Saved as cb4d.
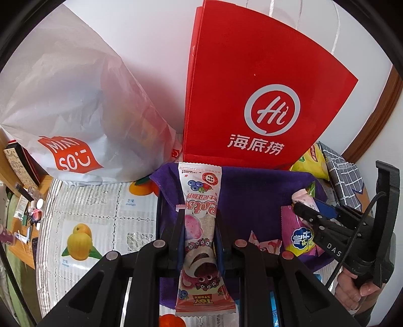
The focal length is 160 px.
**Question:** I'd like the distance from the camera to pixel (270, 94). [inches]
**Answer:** 6.1 inches

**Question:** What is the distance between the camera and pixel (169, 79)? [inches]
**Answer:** 9.5 inches

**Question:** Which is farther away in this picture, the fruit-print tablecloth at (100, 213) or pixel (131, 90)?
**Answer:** the fruit-print tablecloth at (100, 213)

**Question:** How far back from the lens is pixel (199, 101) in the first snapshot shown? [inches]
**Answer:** 6.6 inches

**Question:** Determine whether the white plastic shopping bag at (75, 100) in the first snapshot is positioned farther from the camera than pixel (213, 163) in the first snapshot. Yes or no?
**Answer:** no

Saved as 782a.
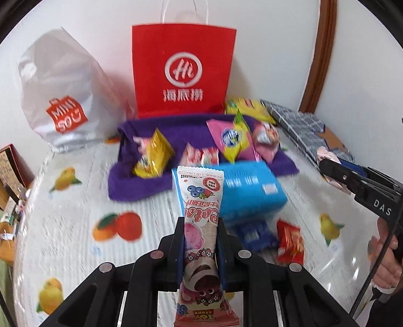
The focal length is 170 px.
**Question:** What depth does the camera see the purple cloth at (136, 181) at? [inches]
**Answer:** 9.5 inches

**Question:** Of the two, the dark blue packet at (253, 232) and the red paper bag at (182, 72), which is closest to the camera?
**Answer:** the dark blue packet

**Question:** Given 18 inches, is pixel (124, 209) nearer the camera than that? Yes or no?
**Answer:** yes

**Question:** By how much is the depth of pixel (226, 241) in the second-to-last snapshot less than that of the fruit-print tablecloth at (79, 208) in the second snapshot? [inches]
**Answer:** 5.8 inches

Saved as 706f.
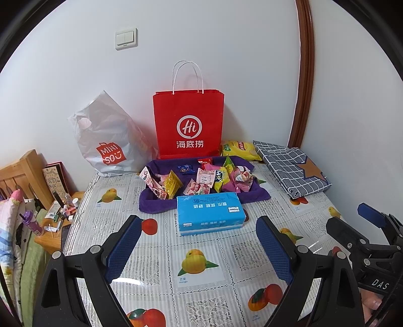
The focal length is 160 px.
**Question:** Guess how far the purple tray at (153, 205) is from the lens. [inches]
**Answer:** 15.5 inches

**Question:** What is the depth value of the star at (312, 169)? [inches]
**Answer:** 21.5 inches

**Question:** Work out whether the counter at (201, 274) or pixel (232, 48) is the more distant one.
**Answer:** pixel (232, 48)

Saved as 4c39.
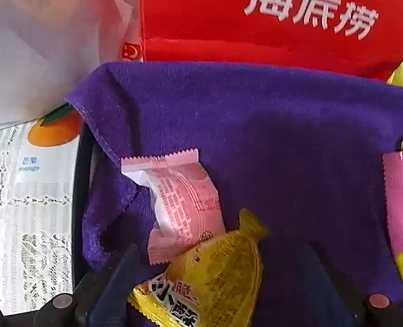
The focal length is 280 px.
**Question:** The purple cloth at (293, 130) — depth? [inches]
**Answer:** 8.2 inches

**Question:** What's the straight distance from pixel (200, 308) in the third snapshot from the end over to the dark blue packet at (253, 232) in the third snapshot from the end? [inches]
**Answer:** 6.6 inches

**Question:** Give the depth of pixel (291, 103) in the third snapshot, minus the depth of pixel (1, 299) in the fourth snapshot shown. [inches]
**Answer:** 19.2 inches

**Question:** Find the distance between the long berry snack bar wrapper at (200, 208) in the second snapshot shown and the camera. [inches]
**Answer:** 4.2 inches

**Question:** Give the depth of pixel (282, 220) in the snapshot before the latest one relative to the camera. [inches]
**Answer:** 15.1 inches

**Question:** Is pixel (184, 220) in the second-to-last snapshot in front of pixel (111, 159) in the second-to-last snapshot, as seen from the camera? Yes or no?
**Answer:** yes

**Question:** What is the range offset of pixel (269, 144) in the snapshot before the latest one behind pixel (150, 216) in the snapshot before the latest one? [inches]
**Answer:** 12.1 inches

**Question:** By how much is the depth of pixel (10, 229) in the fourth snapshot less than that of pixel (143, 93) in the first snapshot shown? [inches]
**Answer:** 1.5 inches

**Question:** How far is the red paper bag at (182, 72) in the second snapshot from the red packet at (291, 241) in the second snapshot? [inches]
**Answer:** 15.4 inches

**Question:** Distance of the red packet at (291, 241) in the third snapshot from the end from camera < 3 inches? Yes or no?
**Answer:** no

